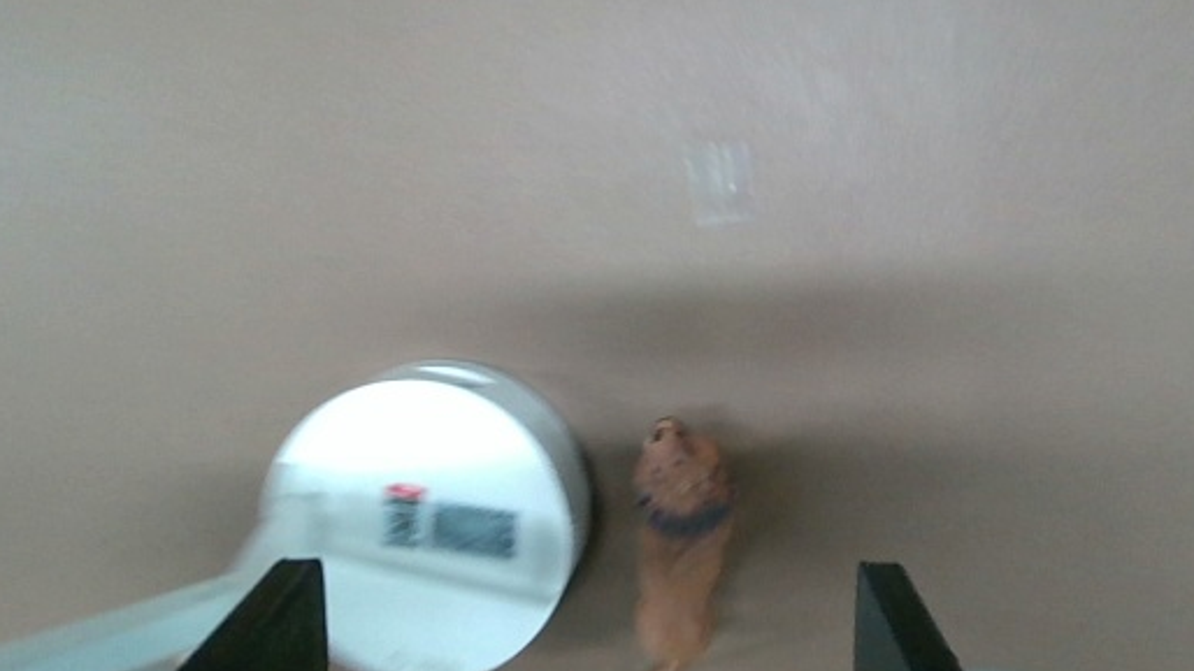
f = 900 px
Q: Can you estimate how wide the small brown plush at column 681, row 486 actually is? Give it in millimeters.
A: The small brown plush at column 681, row 486: about 28 millimeters.
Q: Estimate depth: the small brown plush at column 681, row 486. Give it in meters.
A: It's roughly 0.281 meters from the lens.
